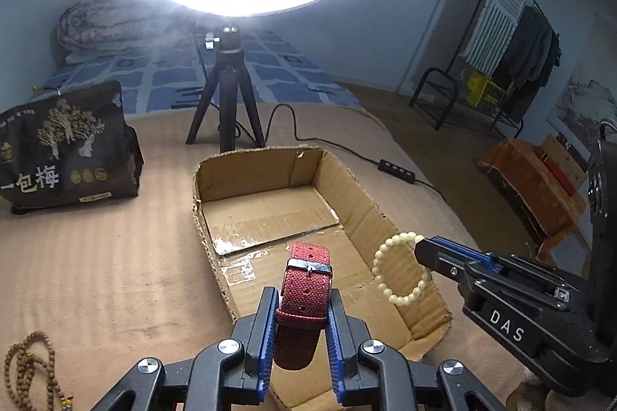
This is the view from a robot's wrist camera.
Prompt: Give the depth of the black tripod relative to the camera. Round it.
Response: 10 inches

